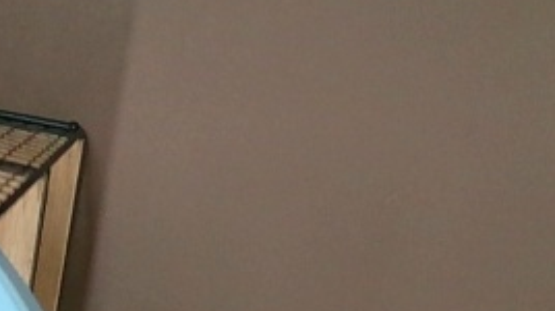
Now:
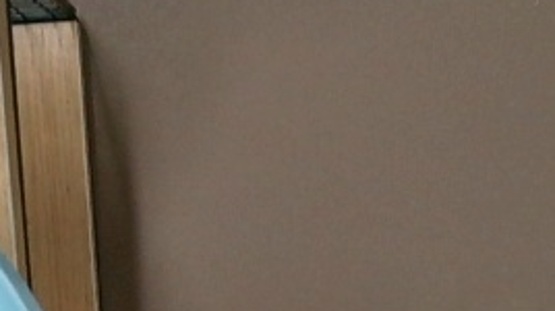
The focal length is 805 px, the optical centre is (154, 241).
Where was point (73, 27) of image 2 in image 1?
[78, 144]
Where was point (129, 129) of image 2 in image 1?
[99, 213]
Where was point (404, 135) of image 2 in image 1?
[279, 262]
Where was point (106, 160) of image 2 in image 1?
[79, 229]
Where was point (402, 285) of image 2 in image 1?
out of view
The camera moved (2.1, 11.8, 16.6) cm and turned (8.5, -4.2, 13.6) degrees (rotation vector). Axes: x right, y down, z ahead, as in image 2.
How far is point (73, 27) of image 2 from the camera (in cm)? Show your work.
Match in image 1: (78, 144)
Lens distortion: small
With the camera's turn undone = (78, 144) rotated by (-8.5, 4.2, -13.6) degrees = (131, 276)
Disparity in y = 276 - 27 = 249 px
Pixels from centre = 276 - 241 = 35 px
Depth = (focal length · move down - pixels from centre · move ahead) / disparity = (805 · 11.8 - 35 · 16.6) / 249 = (9499 - 581) / 249 = 8918 / 249 = 35.8 cm
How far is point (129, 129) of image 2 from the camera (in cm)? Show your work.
Match in image 1: (99, 213)
Lens distortion: small
With the camera's turn undone = (99, 213) rotated by (-8.5, 4.2, -13.6) degrees = (167, 339)
Disparity in y = 339 - 129 = 210 px
Pixels from centre = 339 - 241 = 98 px
Depth = (focal length · move down - pixels from centre · move ahead) / disparity = (805 · 11.8 - 98 · 16.6) / 210 = (9499 - 1626.8) / 210 = 7872.2 / 210 = 37.5 cm
